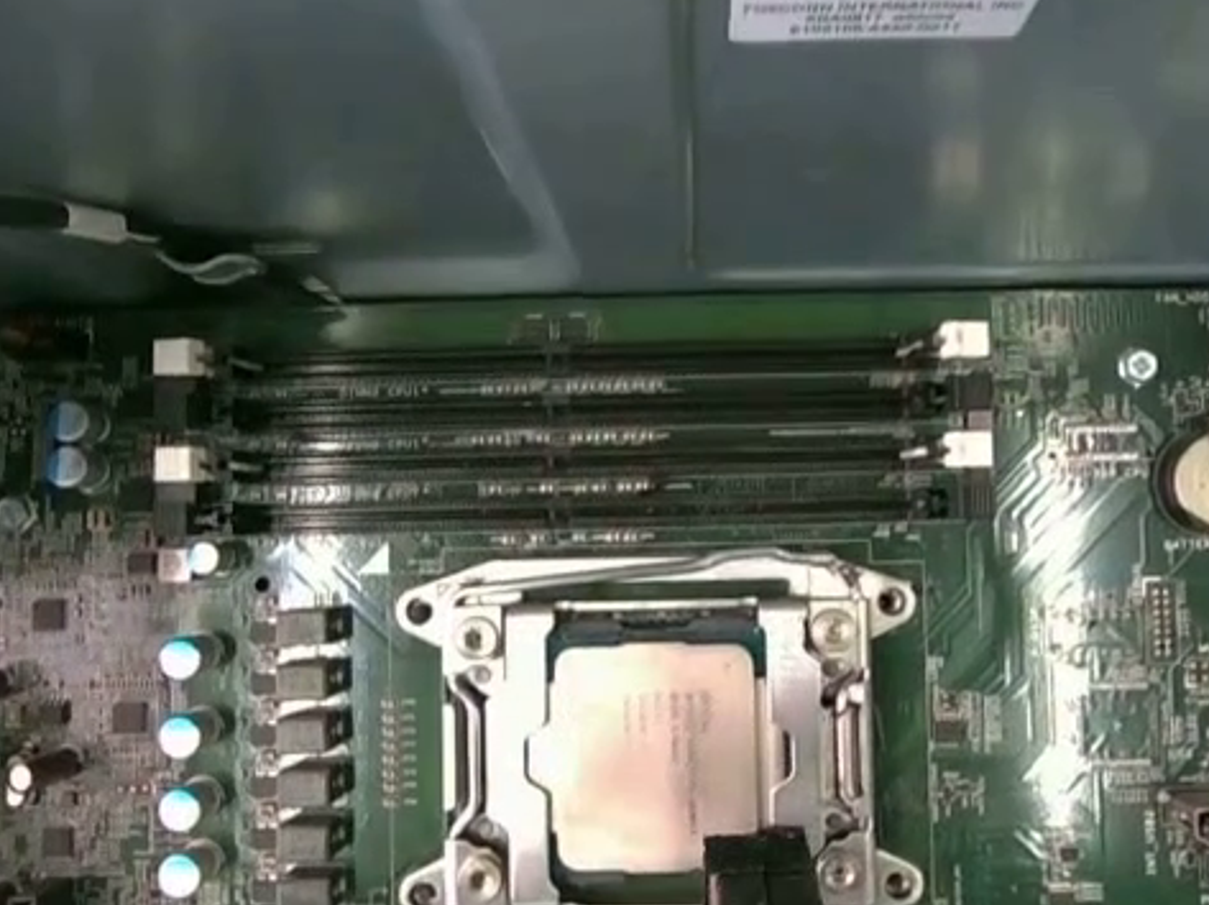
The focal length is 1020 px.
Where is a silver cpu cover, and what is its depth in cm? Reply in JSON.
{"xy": [645, 706], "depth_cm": 19.3}
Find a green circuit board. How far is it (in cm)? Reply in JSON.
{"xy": [1105, 655], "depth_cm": 20.3}
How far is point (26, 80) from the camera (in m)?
0.11
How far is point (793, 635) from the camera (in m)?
0.20
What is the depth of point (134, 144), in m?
0.13
